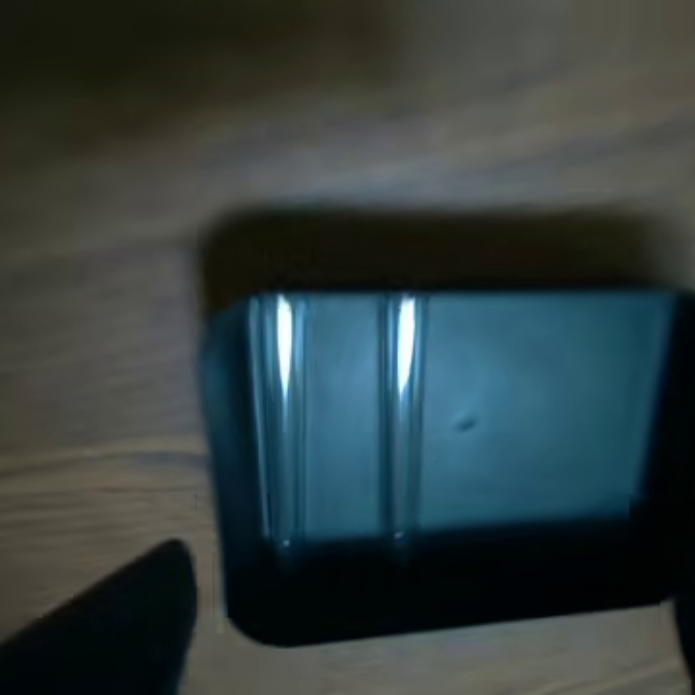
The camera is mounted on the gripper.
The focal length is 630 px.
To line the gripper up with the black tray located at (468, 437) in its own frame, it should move 0.2 inches to the right and 2.8 inches down.
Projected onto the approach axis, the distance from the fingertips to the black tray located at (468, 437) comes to 5.6 inches.
